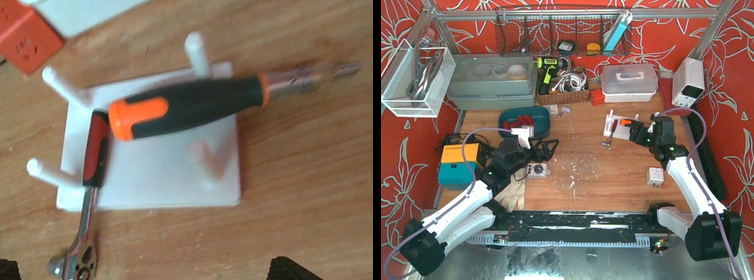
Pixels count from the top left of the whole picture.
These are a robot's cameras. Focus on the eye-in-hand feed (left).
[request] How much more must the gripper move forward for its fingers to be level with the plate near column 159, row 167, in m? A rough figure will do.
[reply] 0.16 m
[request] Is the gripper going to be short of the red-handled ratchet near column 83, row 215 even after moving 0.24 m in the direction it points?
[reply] no
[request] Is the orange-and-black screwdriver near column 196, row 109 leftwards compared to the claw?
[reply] no
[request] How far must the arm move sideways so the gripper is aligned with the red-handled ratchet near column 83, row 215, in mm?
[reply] left 51 mm
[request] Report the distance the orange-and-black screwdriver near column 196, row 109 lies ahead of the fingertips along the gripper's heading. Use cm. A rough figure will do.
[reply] 15 cm
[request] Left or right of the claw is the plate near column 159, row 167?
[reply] right
